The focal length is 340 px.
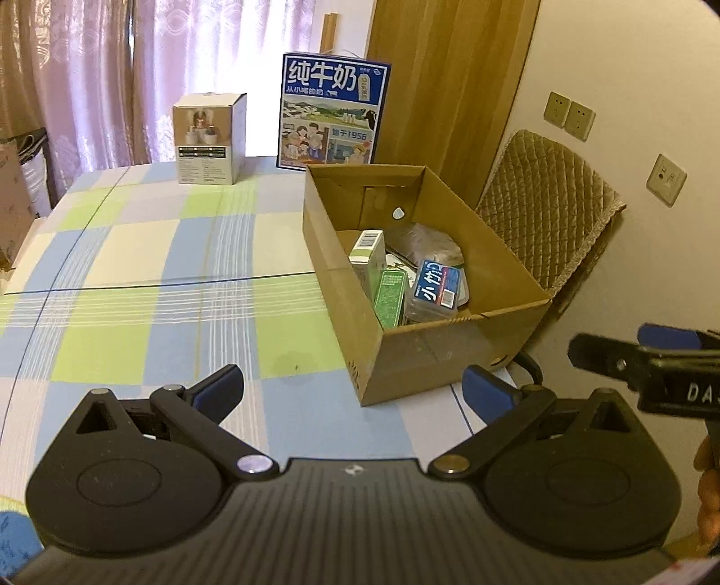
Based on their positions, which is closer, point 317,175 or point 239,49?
point 317,175

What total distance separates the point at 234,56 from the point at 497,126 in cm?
116.9

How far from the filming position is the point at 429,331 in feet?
0.946

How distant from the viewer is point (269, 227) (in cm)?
58.2

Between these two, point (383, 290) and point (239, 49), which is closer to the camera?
point (383, 290)

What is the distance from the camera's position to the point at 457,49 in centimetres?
71.4

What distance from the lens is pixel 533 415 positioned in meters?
0.075

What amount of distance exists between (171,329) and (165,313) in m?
0.033

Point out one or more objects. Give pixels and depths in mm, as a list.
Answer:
- cardboard box (450, 351): 327 mm
- checked tablecloth (135, 288): 431 mm
- blue milk carton case (333, 117): 663 mm
- small white box (209, 137): 592 mm

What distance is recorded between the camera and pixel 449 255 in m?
0.473

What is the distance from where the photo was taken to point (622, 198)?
58.9 centimetres

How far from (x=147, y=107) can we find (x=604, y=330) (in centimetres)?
192.3

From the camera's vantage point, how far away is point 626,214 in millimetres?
589

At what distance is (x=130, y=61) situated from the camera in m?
0.999

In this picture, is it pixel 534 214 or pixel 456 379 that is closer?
pixel 456 379

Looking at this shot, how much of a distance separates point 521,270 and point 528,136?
654mm

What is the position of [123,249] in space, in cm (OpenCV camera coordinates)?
(-40.2, -6.5, 48.5)

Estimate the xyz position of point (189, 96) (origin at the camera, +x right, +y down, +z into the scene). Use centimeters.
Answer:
(-35.4, -40.9, 57.6)
